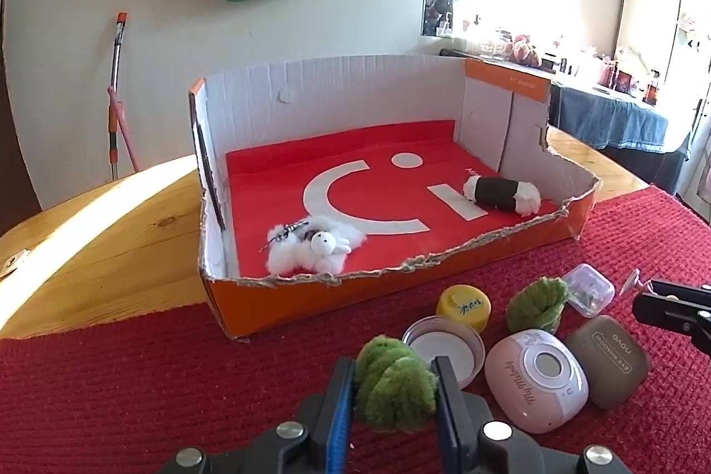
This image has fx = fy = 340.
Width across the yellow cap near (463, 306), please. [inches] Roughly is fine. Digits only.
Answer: 1
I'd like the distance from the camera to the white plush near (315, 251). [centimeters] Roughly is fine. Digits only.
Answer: 20
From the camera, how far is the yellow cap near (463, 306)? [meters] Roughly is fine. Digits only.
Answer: 0.18
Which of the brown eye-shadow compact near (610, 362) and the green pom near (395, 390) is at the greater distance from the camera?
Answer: brown eye-shadow compact
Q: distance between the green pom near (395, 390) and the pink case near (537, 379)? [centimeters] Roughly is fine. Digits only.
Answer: 7
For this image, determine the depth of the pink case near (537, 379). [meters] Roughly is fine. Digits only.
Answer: 0.14
